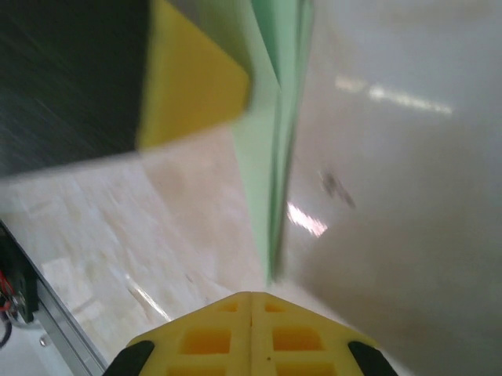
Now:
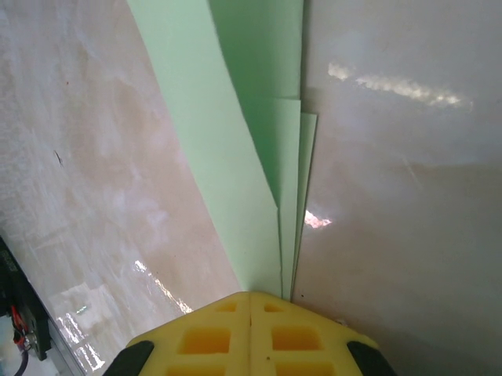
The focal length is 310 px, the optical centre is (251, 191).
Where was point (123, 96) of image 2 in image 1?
hidden
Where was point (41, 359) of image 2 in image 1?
[27, 321]
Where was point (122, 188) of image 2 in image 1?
hidden
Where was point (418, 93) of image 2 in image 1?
out of view
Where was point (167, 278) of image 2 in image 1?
[170, 187]
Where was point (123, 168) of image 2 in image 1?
hidden
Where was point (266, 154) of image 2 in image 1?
[270, 35]
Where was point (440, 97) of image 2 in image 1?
out of view
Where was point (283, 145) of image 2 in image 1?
[286, 23]
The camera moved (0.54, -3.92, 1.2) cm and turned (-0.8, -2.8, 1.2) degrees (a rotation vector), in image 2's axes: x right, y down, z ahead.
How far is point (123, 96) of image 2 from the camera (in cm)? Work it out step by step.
Same point in image 1: hidden, so can't triangulate
Estimated depth ≈ 12.2 cm
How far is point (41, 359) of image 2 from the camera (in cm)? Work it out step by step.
Same point in image 1: (27, 321)
Lens distortion: small
Without the rotation = (27, 321) rotated by (0.8, 2.8, -1.2) degrees = (53, 316)
Parallax in y = 316 - 359 = -43 px
Pixels from centre = 316 - 191 = 125 px
Depth = (focal length * move down - pixels from centre * move ahead) / parallax = (310 * (-3.92) - 125 * 1.2) / (-43) = (-1215.2 - 150) / (-43) = -1365.2 / (-43) = 31.7 cm
